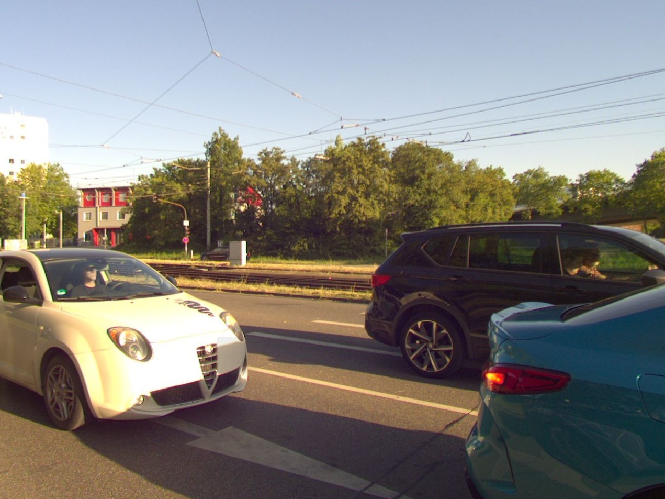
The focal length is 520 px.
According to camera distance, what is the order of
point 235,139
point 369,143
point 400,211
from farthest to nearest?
point 235,139 → point 400,211 → point 369,143

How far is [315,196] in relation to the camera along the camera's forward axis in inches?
2306

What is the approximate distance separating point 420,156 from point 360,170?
9.73 m

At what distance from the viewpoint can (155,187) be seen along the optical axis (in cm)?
6767

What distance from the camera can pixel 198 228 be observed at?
6433 cm

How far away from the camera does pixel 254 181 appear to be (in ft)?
176

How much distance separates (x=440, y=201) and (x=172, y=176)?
36.1 m

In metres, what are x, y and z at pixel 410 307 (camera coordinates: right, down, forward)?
(0.90, 0.66, 6.26)

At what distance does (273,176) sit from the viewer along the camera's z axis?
55.7 m

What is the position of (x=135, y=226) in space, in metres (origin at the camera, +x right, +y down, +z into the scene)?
(-26.63, -3.05, 68.12)

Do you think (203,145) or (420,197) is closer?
(420,197)

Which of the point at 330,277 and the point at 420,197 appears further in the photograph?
the point at 420,197

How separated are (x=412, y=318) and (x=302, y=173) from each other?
54.2 meters

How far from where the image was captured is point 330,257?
1912 inches

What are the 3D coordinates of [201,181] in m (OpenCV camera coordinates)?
(-16.44, -8.25, 63.78)

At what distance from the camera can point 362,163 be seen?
4663 centimetres

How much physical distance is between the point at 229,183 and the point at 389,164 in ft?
69.1

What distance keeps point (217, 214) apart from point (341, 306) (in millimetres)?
51105

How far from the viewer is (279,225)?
51686 mm

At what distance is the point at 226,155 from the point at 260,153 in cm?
766

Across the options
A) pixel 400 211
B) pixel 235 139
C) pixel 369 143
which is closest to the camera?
pixel 369 143

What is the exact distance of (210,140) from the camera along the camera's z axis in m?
61.5

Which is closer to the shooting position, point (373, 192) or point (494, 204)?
point (373, 192)
